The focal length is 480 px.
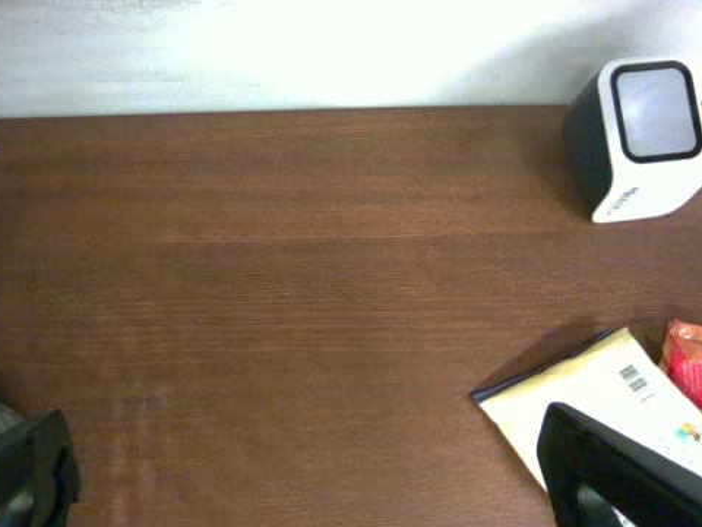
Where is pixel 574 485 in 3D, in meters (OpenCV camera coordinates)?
(0.038, 0.038, 0.085)

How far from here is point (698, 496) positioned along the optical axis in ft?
0.214

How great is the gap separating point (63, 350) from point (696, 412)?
0.482 metres

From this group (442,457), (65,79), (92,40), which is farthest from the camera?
(65,79)

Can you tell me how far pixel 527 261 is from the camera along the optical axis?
43.8 cm

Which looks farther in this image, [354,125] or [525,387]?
[354,125]

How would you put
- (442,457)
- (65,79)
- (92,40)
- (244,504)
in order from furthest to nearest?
1. (65,79)
2. (92,40)
3. (442,457)
4. (244,504)

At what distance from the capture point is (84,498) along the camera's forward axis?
32.8 centimetres

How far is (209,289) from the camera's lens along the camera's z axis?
40.0 centimetres

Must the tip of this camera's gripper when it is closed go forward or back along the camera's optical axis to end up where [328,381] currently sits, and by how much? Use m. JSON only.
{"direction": "forward", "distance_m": 0.284}

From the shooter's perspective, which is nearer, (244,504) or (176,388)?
(244,504)

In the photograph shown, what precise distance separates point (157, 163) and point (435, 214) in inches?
10.63

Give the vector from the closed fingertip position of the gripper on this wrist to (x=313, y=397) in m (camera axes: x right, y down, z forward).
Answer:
(-0.021, 0.071, 0.278)

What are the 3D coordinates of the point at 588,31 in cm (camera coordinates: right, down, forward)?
(20.6, -20.2, 43.1)

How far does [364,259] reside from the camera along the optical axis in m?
0.424

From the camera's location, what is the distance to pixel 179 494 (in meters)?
0.336

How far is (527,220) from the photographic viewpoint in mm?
455

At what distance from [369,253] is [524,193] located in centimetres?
16.4

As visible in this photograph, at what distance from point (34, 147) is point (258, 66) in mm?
237

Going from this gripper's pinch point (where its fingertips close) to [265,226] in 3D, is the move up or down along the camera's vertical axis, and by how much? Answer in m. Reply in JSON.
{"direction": "up", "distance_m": 0.068}

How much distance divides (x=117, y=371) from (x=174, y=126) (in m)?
0.245

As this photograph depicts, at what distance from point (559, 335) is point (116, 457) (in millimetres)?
367

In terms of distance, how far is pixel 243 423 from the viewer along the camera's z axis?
0.360 metres

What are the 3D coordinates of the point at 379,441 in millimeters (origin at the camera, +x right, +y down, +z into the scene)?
(21, 135, 364)

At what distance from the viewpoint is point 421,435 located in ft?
1.211

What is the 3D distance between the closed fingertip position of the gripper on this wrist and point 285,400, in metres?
0.288

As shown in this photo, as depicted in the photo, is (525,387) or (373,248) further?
(373,248)
